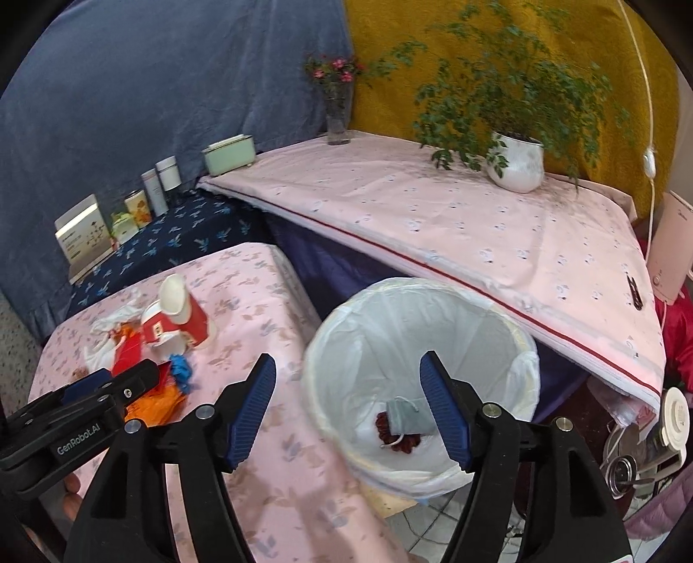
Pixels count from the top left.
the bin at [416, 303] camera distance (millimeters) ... 364
